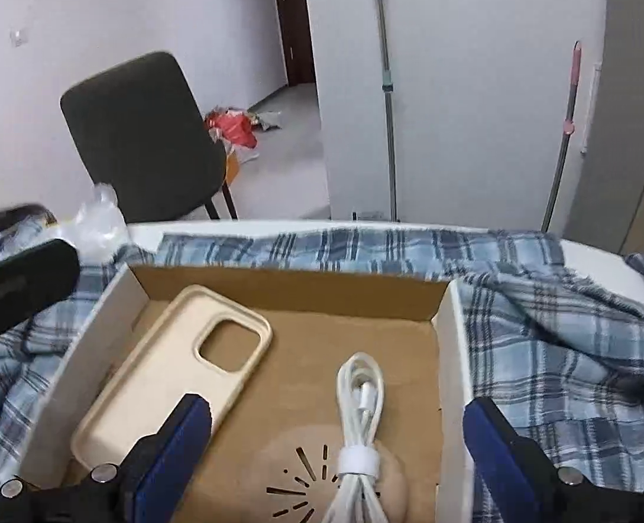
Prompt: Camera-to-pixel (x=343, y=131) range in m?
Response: 1.26 metres.

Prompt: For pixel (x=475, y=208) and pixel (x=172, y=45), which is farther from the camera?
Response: Pixel (x=172, y=45).

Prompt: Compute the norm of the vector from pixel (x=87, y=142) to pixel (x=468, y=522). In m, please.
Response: 1.08 metres.

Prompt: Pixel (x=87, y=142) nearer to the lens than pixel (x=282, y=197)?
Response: Yes.

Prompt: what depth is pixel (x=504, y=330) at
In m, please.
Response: 0.22 metres.

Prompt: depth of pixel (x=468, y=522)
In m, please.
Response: 0.11 metres.

